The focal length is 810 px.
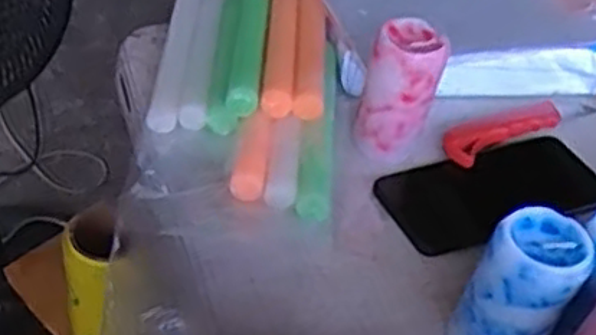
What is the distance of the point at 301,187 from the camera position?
563 millimetres

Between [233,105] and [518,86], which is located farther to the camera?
[518,86]

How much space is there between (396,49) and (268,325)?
206 mm

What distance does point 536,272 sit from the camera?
1.426 feet

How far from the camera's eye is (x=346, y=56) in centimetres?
66.2

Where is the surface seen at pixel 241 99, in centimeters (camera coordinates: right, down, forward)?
(-4.2, -4.9, 59.7)

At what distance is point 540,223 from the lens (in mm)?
462

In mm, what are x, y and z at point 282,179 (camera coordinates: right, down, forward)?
(-11, 8, 564)

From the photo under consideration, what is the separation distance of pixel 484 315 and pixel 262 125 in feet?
0.722

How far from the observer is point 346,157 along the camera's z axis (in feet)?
2.031

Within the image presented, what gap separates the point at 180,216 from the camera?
532 millimetres

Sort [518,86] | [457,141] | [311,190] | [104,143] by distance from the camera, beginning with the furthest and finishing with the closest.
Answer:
[104,143], [518,86], [457,141], [311,190]

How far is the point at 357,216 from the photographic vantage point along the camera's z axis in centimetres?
56.9

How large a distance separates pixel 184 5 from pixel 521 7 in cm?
29.1

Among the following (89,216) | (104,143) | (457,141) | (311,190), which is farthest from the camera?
(104,143)

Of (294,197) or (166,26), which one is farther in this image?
(166,26)

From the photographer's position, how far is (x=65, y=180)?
5.339 feet

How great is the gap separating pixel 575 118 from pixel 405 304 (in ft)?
0.856

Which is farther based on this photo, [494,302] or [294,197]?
[294,197]

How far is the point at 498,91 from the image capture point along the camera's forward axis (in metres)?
0.695

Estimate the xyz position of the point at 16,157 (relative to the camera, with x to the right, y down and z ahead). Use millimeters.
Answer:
(-599, -23, 1683)

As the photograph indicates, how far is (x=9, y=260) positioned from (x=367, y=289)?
101.6 cm
